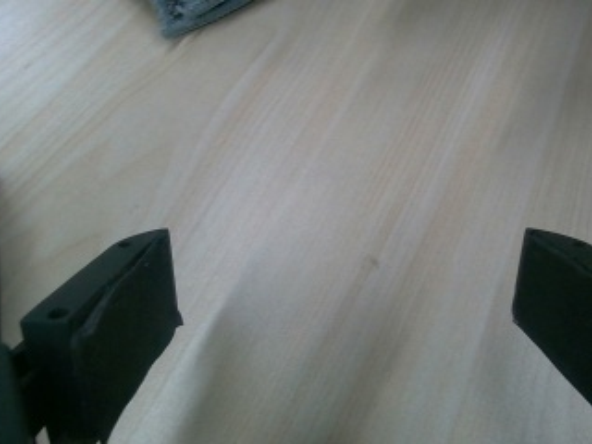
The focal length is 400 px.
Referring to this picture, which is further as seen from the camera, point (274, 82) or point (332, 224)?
point (274, 82)

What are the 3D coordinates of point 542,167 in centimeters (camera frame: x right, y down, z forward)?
(9.9, -2.2, 15.7)

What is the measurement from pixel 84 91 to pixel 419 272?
0.15 m

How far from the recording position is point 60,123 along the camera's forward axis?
158 millimetres

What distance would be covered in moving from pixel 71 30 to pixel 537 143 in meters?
0.20

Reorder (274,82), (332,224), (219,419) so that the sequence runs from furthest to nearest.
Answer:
(274,82)
(332,224)
(219,419)

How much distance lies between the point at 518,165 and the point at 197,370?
141 mm

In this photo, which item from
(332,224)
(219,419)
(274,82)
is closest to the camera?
(219,419)

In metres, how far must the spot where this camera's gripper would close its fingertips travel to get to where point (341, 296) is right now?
0.03

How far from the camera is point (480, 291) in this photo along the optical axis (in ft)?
0.45

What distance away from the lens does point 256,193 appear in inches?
5.85

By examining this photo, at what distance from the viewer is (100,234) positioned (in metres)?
0.14

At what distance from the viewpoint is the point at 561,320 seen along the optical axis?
0.08 m

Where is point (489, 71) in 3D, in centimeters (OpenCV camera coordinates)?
(8.6, -6.7, 17.5)

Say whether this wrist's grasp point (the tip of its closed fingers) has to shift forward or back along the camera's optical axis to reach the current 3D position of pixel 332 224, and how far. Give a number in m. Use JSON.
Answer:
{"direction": "forward", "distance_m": 0.032}

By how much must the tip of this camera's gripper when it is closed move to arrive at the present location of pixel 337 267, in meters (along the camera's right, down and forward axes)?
(0.002, 0.008, 0.026)

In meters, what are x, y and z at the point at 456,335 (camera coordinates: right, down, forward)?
(0.053, 0.038, 0.131)

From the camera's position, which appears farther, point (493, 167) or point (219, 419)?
point (493, 167)

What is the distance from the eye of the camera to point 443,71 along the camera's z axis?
0.17m

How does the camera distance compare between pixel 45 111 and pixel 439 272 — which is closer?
pixel 439 272

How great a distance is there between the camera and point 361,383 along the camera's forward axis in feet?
0.41

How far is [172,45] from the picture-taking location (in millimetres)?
175

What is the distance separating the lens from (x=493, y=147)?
0.16m

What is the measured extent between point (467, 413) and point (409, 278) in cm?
4.5

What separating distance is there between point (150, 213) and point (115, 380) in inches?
3.31

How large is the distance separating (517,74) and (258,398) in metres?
0.17

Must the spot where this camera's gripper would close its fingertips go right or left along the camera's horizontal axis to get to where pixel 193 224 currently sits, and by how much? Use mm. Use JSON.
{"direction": "left", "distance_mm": 49}
